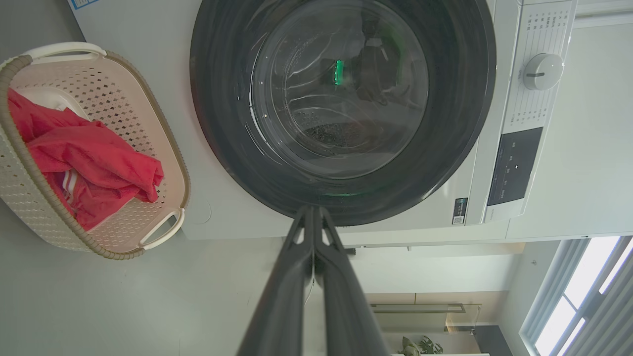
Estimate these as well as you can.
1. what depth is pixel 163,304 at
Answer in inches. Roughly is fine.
23
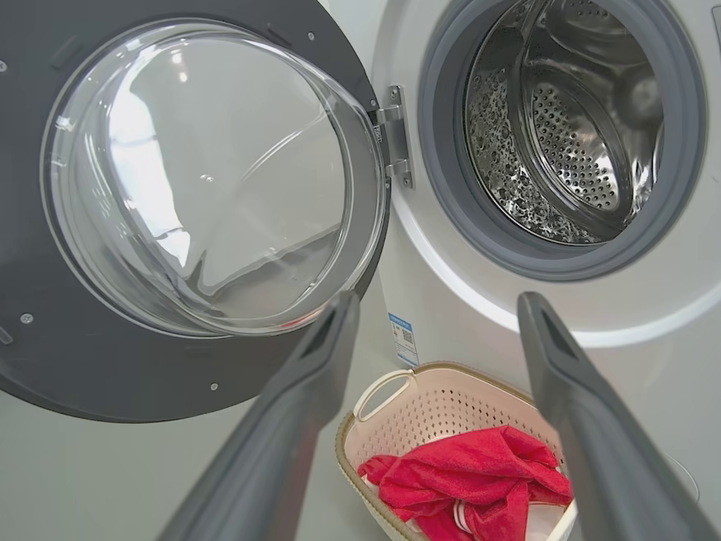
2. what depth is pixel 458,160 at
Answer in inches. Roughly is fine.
21
